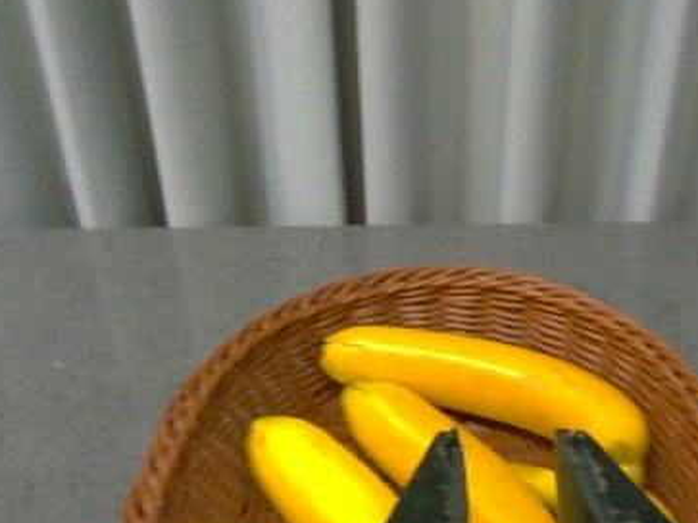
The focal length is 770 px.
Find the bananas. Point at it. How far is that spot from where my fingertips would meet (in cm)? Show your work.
Where the fingertips would meet: at (480, 448), depth ≈ 10.0 cm
Bananas: at (477, 385), depth ≈ 40.1 cm
Ahead = object depth - fingertip depth = 40.1 - 10.0 = 30.1 cm
Right of the fingertips ≈ 2.2 cm
Down from the fingertips ≈ 3.4 cm
Total distance = sqrt(ahead^2 + right^2 + down^2) = sqrt(30.1^2 + 2.2^2 + 3.4^2) = 30.4 cm
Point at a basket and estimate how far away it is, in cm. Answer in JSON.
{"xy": [191, 462], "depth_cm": 34.1}
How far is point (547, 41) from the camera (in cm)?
59.3
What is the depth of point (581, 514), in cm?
8.6
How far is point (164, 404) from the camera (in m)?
0.452
